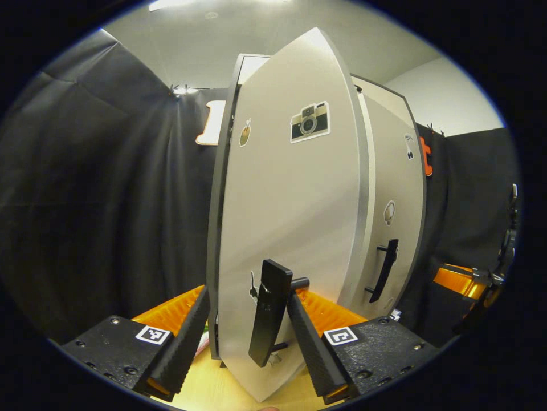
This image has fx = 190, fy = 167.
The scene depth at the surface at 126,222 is 494 millimeters.
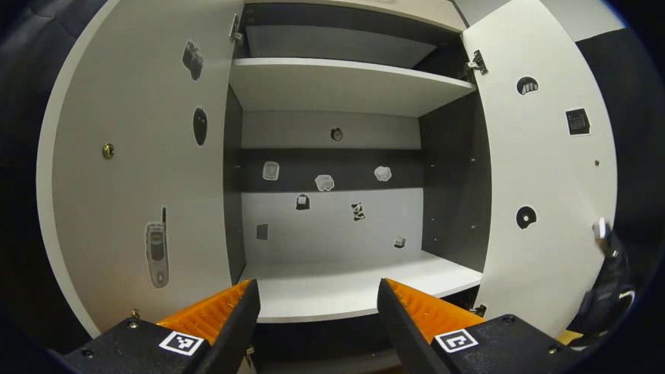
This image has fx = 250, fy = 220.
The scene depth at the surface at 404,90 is 455 millimeters.
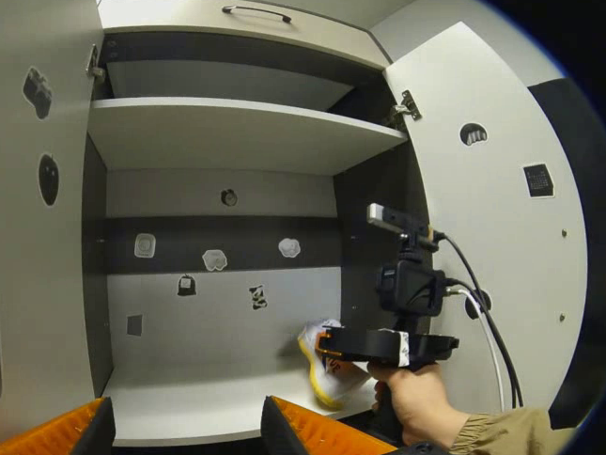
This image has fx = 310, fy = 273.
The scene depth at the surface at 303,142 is 493 millimeters.
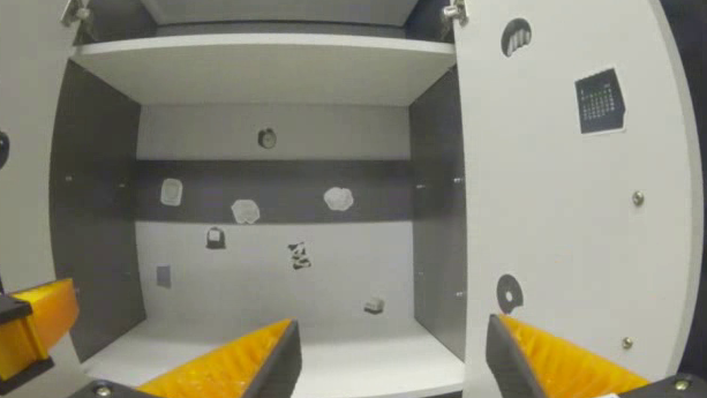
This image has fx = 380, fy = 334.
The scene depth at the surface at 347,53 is 454 millimeters.
